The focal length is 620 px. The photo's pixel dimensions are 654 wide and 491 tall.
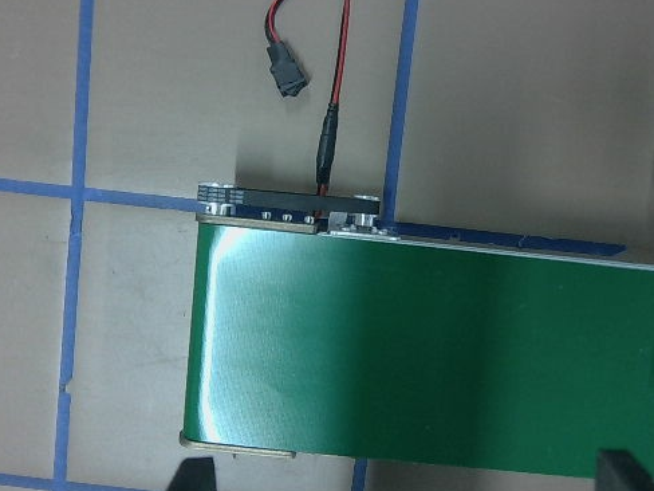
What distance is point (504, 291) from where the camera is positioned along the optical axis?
40.7 centimetres

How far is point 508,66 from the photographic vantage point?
46.1 centimetres

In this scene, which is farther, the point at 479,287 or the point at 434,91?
the point at 434,91

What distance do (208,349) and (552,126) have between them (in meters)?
0.300

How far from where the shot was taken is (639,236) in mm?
471

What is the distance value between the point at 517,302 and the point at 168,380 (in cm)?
27.8

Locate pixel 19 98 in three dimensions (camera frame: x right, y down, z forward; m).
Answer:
(-0.232, -0.111, 0.479)

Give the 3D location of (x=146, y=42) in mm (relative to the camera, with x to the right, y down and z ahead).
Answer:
(-134, -152, 470)

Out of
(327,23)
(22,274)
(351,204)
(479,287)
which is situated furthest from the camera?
(22,274)

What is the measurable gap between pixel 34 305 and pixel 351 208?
10.42 inches

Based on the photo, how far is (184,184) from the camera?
0.481 m

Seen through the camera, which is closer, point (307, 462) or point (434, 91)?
point (434, 91)

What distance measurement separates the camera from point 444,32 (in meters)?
0.460

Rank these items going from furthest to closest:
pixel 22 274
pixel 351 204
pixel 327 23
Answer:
pixel 22 274 > pixel 327 23 > pixel 351 204

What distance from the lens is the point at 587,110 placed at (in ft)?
1.517

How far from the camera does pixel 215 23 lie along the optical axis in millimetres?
466

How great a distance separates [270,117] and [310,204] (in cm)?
9.0

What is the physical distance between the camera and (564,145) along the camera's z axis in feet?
1.529

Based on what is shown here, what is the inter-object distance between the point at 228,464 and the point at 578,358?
284mm

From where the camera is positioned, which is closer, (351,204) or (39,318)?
(351,204)

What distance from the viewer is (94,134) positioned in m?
0.480

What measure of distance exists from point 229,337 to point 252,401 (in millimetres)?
46

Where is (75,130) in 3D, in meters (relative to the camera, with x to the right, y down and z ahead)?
(-0.191, -0.087, 0.480)
